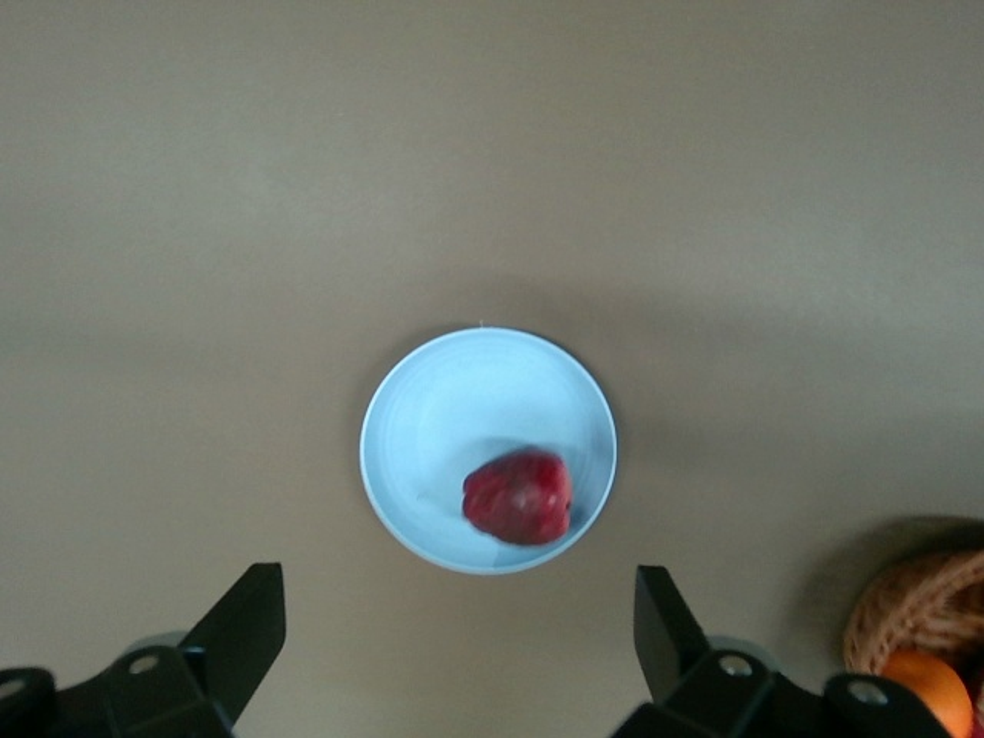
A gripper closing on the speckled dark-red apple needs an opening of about 8.4 cm.
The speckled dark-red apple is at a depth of 43.4 cm.
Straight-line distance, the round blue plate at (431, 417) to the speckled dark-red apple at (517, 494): 9.6 cm.
